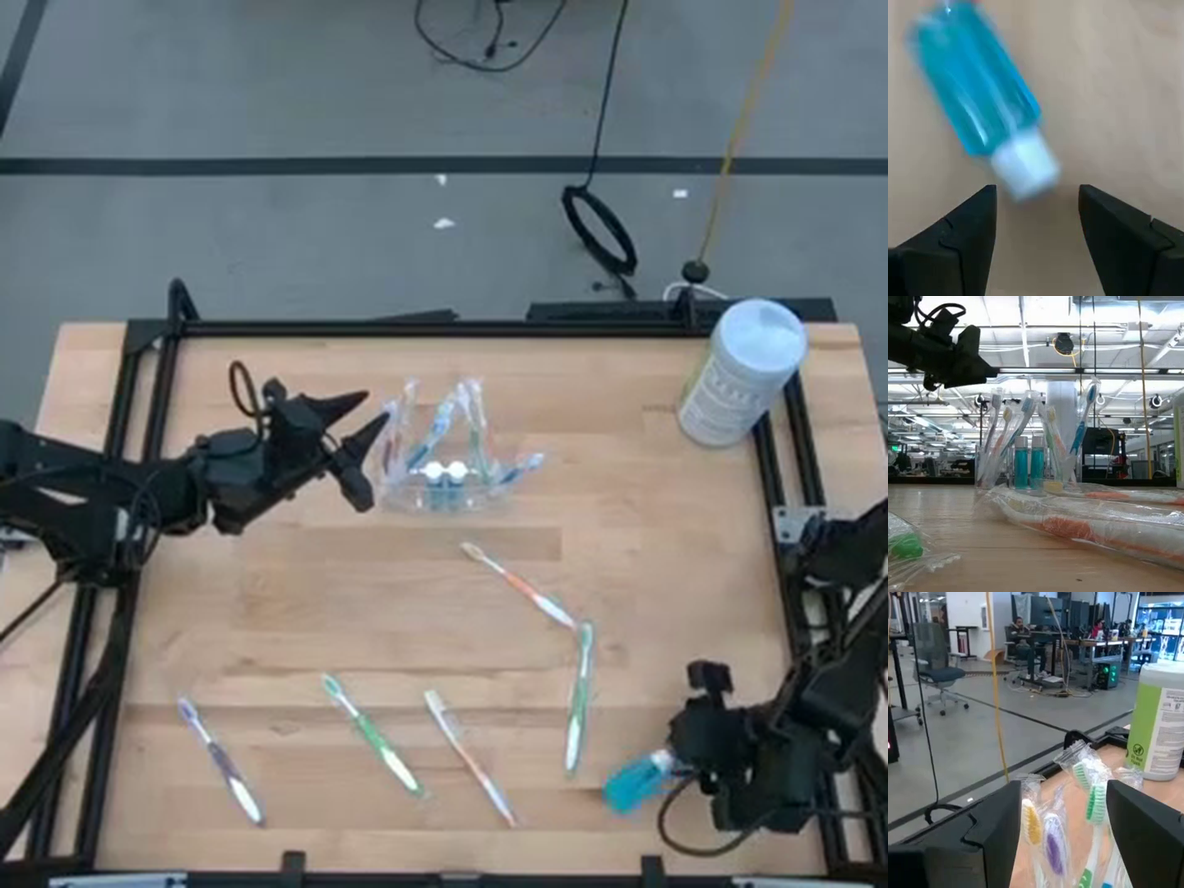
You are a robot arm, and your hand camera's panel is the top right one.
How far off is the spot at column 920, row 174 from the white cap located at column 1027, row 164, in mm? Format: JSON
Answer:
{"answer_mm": 60}
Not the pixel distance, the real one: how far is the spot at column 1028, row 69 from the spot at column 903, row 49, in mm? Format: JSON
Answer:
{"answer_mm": 72}
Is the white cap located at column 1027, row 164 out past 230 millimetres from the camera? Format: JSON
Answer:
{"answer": false}
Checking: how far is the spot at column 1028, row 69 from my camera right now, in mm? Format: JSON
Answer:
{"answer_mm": 134}
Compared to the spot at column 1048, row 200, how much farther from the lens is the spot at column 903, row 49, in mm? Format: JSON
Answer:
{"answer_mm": 21}
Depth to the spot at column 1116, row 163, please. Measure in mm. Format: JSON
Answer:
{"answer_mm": 122}
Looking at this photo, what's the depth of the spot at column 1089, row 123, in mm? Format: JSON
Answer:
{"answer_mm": 126}
